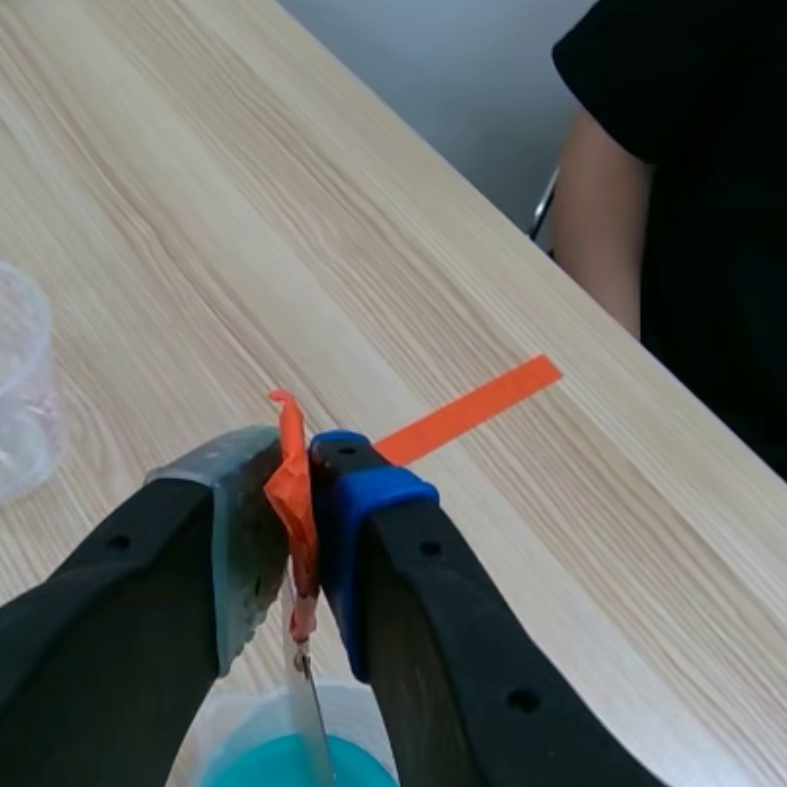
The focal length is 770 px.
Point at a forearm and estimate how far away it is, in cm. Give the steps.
Location: (604, 182)
Edge pixels: (555, 219), (645, 226)
Apparent span = √((645 − 555)² + (226 − 219)²) = 90 px
True span ≈ 7.6 cm
Depth = focal length × true span / apparent span = 770 × 7.6 / 90 = 65.0 cm
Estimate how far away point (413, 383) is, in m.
0.440
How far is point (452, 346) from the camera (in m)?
0.460
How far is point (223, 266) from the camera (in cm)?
46.8
